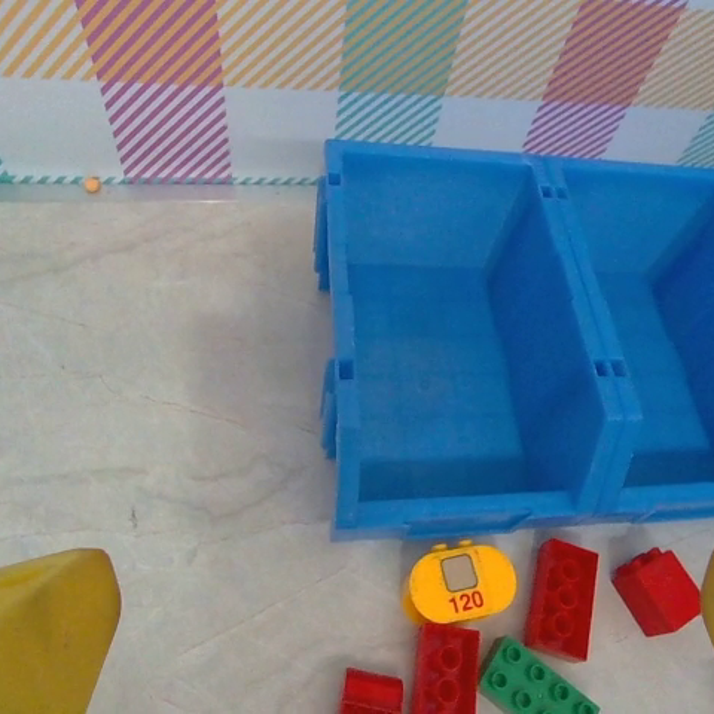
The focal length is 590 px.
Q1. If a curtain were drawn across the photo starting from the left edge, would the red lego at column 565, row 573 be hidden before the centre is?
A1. No.

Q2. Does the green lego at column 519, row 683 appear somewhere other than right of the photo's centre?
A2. No.

